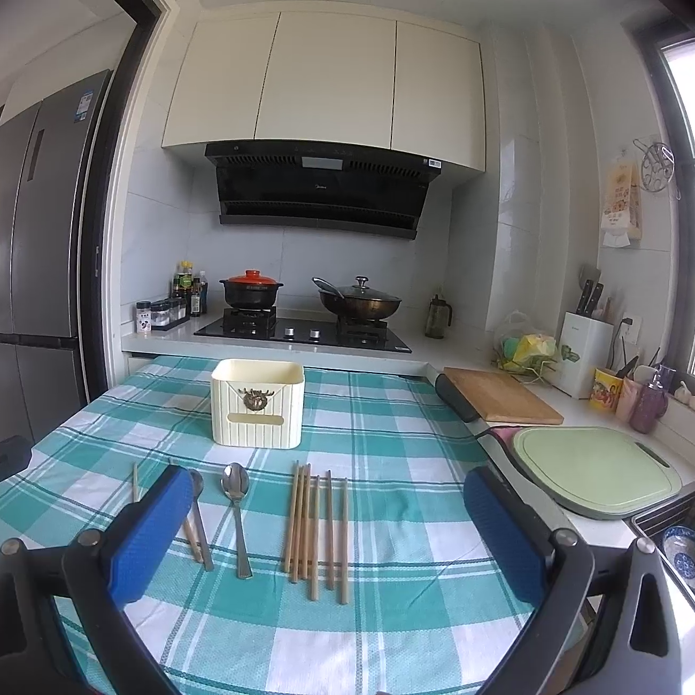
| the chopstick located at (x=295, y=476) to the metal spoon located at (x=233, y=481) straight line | 0.100 m |
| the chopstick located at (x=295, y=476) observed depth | 0.489 m |
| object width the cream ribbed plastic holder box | 0.156 m |
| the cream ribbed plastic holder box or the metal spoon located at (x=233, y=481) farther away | The cream ribbed plastic holder box |
